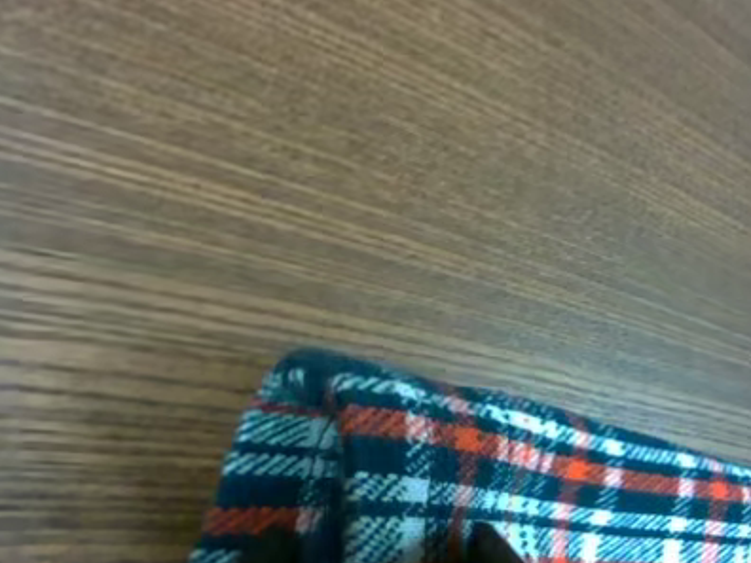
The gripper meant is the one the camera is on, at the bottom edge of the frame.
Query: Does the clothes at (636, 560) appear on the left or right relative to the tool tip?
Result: right
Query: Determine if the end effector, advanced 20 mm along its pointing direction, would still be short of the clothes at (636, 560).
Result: yes
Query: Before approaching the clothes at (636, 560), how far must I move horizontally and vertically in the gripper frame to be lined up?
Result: right by 59 mm / down by 38 mm
